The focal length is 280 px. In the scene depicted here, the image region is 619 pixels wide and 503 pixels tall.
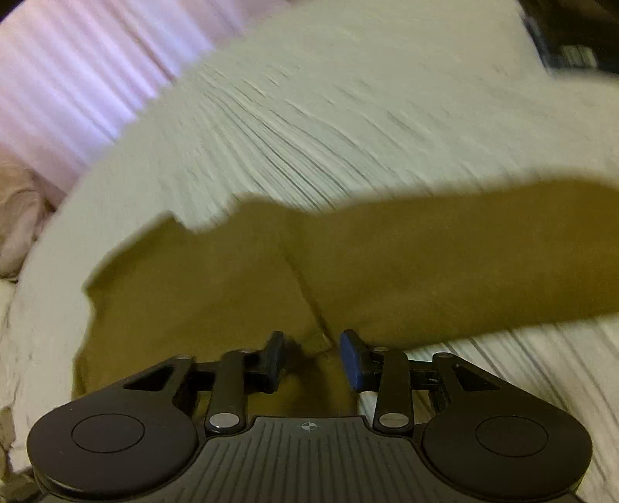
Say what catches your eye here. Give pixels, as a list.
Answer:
- bedspread [310,116]
- pink curtain [77,77]

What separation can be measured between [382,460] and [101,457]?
0.056m

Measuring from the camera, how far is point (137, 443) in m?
0.043

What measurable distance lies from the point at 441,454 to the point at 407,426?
1.1 centimetres

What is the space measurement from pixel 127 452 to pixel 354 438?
4.7 cm

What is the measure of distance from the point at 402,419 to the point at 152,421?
5.7 cm

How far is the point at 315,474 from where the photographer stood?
42 mm

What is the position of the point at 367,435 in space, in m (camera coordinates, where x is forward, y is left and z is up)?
(0.052, -0.013, -0.035)

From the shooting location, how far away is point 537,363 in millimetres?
100

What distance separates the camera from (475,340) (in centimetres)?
12.3

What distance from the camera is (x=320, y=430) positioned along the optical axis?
5.5 cm

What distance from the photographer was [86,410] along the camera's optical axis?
0.049 metres

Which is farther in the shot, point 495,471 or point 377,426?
point 377,426

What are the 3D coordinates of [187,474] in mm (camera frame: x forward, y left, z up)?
(39, 22, -38)

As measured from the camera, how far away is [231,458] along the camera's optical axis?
0.045 metres

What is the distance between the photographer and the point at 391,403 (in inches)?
2.48
